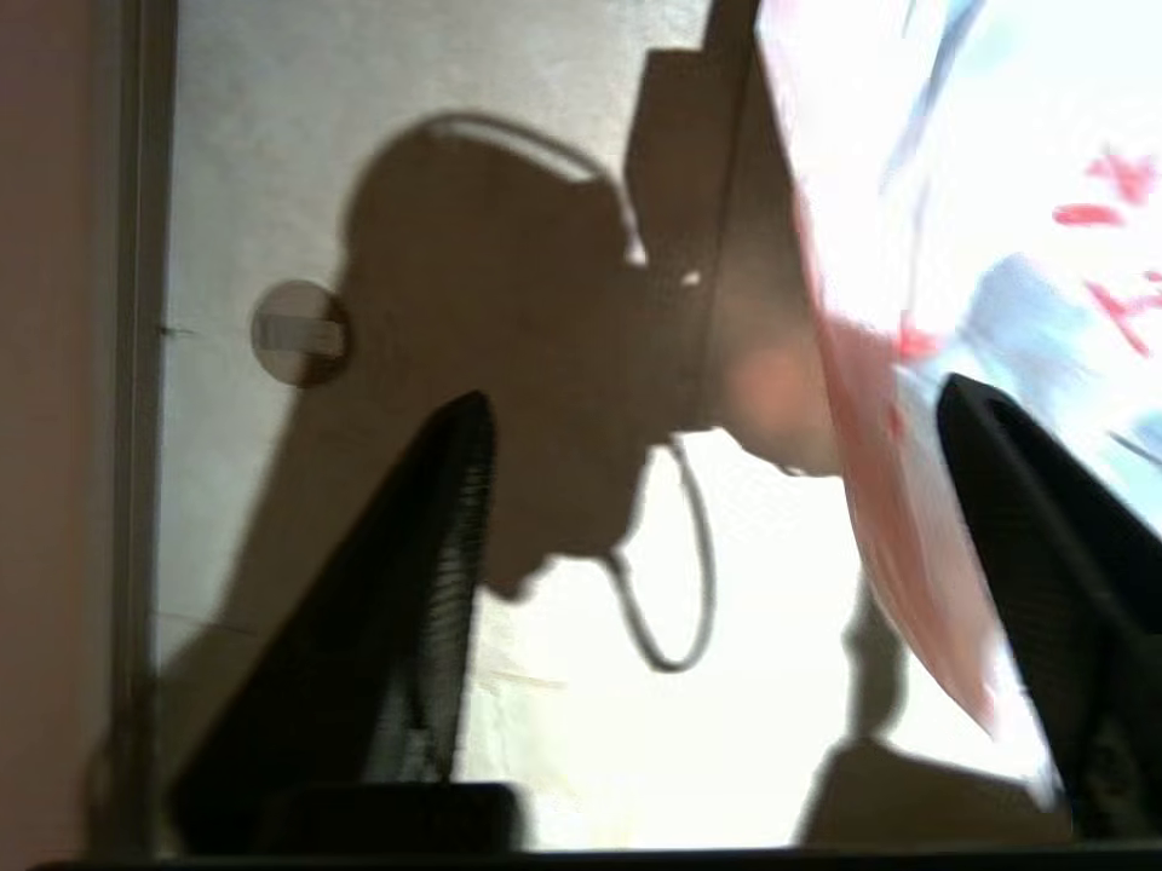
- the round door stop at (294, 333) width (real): 0.06 m
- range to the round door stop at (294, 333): 0.46 m
